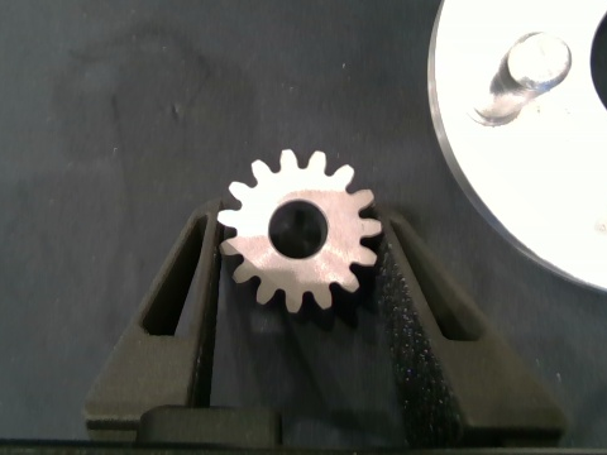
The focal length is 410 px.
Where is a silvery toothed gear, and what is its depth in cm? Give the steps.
Location: (326, 225)
Edge pixels: (237, 235), (379, 223)
Apparent size = sqrt((379 - 237)^2 + (235 - 223)^2) = 143 px
Physical size ≈ 3.9 cm
Depth = focal length * physical size / apparent size = 410 * 3.9 / 143 = 11.2 cm
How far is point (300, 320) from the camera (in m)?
0.129
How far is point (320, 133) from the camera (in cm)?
13.1
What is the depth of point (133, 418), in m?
0.063
